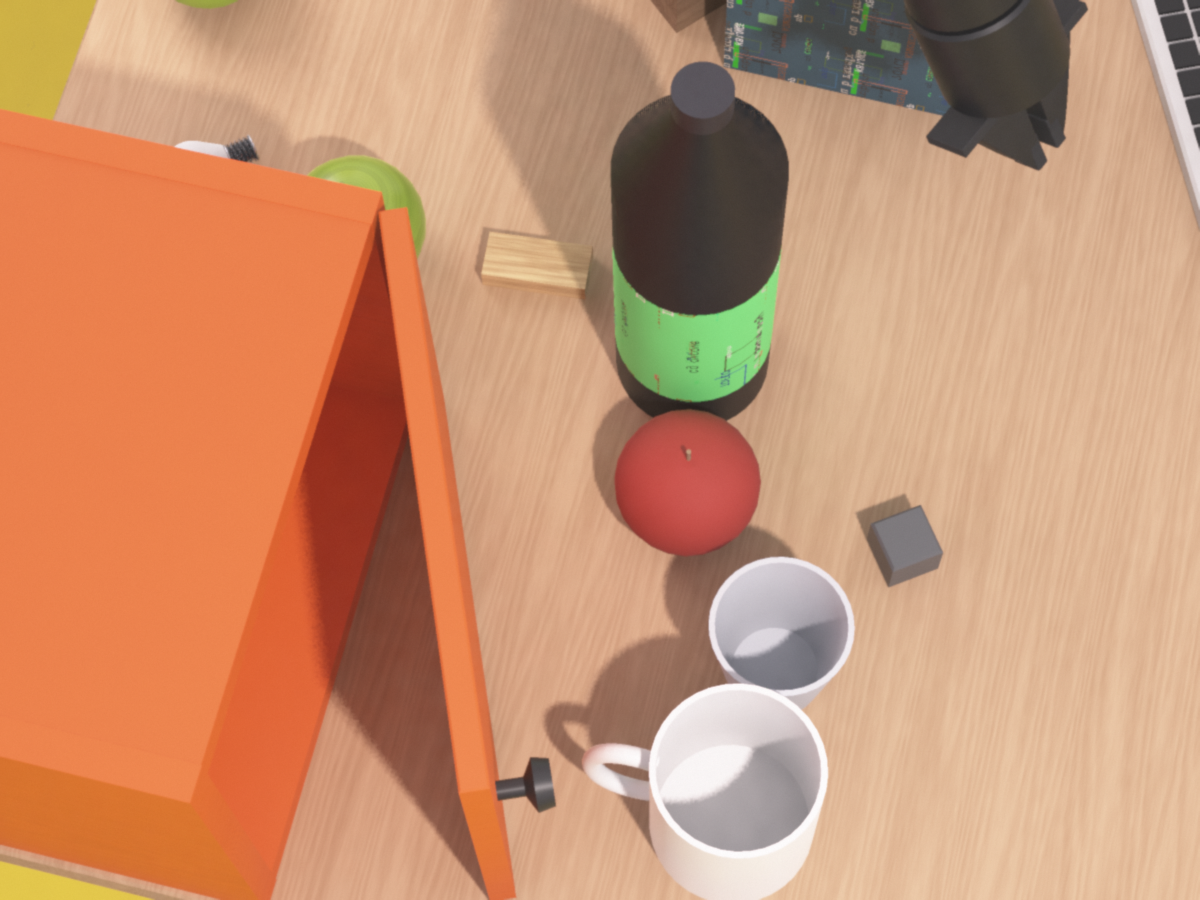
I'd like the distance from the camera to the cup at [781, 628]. 1.41 metres
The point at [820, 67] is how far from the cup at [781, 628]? 0.34 metres
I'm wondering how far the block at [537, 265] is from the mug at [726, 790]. 0.33 metres
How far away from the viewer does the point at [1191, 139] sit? 1.50 metres
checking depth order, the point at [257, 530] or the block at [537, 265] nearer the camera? the point at [257, 530]
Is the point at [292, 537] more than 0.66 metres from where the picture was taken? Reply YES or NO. YES
